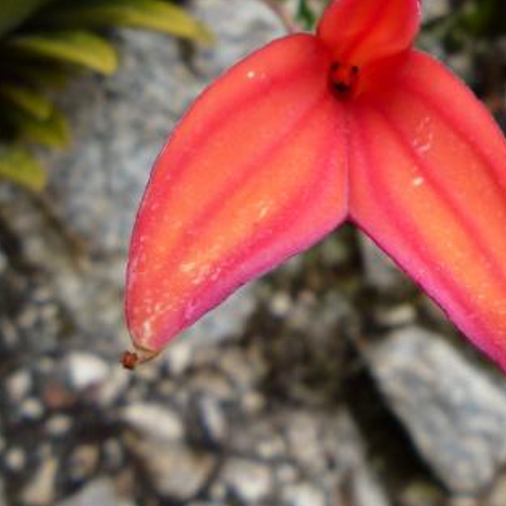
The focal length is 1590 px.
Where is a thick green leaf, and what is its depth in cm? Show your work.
Position in the image: (129, 16)
Edges: (45, 13), (205, 26)
Span in pixels = √((205 − 45)² + (26 − 13)²) = 161 px
Real span ≈ 3.4 cm
Distance = focal length × real span / span in pixels = 1590 × 3.4 / 161 = 33.6 cm
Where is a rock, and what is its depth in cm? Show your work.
Position in the image: (447, 406)
Edges: (390, 334), (497, 472)
Span in pixels = √((497 − 390)² + (472 − 334)²) = 175 px
Real span ≈ 4.2 cm
Distance = focal length × real span / span in pixels = 1590 × 4.2 / 175 = 38.2 cm
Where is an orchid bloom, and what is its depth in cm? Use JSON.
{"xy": [356, 161], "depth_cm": 24.3}
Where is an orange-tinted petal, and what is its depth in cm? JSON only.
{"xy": [460, 228], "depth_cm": 23.6}
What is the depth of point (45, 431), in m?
0.322
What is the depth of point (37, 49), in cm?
32.4
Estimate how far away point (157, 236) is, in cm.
22.1
